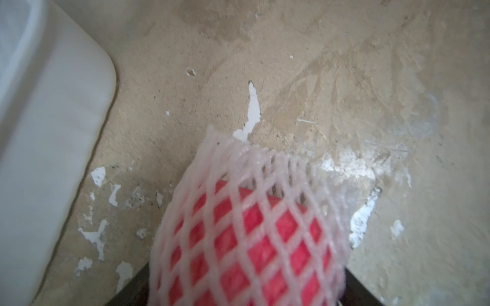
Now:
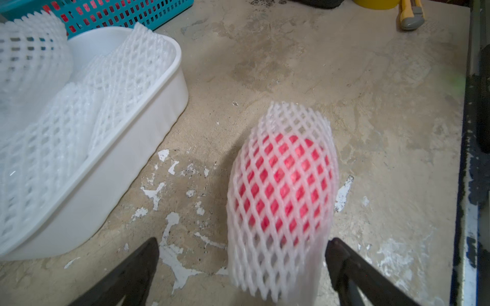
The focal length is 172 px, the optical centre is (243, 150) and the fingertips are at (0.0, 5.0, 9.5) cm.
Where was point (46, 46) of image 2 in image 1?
out of view
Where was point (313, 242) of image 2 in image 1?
out of view
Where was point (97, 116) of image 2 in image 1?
out of view
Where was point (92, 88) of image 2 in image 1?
out of view
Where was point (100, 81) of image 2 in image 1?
out of view
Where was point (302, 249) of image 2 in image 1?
out of view
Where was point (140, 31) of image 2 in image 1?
out of view
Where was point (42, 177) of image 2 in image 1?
out of view
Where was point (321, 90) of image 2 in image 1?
[333, 21]
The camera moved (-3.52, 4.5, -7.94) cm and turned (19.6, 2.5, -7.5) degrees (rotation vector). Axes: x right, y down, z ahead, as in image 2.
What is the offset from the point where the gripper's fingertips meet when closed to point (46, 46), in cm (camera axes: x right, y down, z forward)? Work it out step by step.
Same point in image 1: out of view, so can't triangulate
Estimated depth ≈ 15.1 cm
Right of the camera ≈ -17.4 cm
Down from the camera ≈ -8.6 cm
From the fingertips = (right, down, depth) − fingertips = (-17.4, -8.6, 15.1) − (0.0, 5.0, 9.5) = (-17.4, -13.6, 5.6) cm
Between the fingers? no
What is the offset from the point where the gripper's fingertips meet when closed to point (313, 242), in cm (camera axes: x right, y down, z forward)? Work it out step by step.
Same point in image 1: out of view, so can't triangulate
Estimated depth ≈ 9.8 cm
Right of the camera ≈ 4.0 cm
Down from the camera ≈ 4.9 cm
From the fingertips = (right, down, depth) − fingertips = (4.0, 4.9, 9.8) − (0.0, 5.0, 9.5) = (4.0, -0.1, 0.3) cm
Between the fingers? maybe
